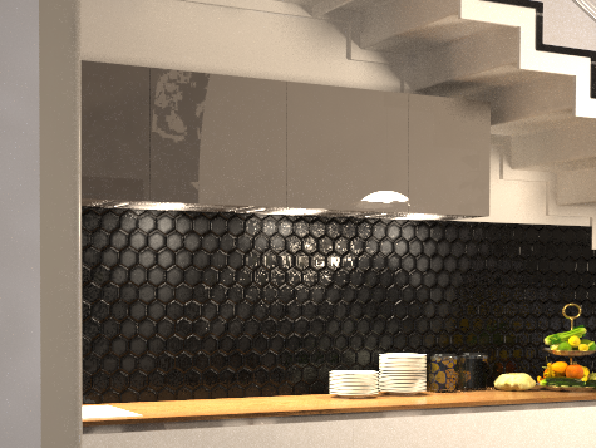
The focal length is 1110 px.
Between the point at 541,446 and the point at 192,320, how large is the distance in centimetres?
166

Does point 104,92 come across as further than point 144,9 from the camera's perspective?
No

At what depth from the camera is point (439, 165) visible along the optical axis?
504 cm

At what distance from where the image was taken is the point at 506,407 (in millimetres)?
4863

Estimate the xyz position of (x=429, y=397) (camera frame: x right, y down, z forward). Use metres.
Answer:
(0.60, 0.78, 4.97)

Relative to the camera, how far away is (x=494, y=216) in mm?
5616

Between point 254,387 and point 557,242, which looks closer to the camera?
point 254,387

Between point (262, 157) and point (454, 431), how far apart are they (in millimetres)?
1420

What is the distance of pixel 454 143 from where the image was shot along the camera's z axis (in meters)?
5.09

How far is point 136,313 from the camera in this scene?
4.71 metres

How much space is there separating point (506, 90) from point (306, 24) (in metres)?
0.97

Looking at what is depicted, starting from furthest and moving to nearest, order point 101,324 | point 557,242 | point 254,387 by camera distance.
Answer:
point 557,242
point 254,387
point 101,324

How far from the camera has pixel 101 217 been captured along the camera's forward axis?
467cm

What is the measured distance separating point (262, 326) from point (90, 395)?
33.1 inches

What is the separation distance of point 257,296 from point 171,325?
16.9 inches

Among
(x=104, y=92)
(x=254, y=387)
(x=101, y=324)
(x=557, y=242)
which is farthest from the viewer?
(x=557, y=242)

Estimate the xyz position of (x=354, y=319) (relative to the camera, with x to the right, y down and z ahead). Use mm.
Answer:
(265, 448, 5193)

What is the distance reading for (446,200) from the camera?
16.6ft

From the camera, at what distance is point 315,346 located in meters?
5.09

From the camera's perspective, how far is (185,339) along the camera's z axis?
480 cm

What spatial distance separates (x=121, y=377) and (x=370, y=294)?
4.18 ft

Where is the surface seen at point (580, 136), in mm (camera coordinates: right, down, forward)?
(1306, -402, 5198)

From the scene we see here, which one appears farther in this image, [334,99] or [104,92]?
[334,99]
